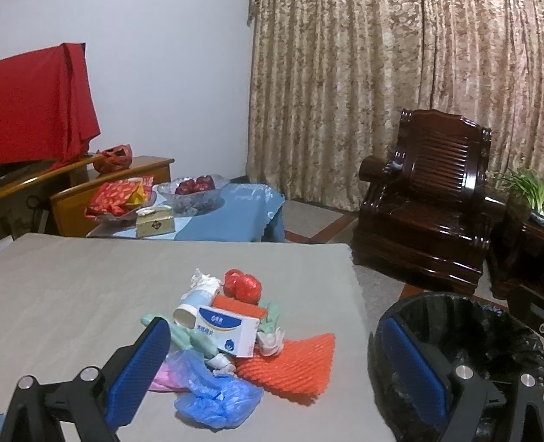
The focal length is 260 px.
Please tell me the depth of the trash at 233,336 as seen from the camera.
Estimated at 0.322 metres.
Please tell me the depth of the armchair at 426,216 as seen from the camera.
Estimated at 1.313 metres.
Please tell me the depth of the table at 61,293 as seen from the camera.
Estimated at 0.453 metres.
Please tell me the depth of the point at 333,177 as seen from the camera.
Estimated at 2.312 metres.
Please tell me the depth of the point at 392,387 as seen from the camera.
Estimated at 0.252 metres.
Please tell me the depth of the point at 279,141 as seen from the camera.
Estimated at 2.508 metres.
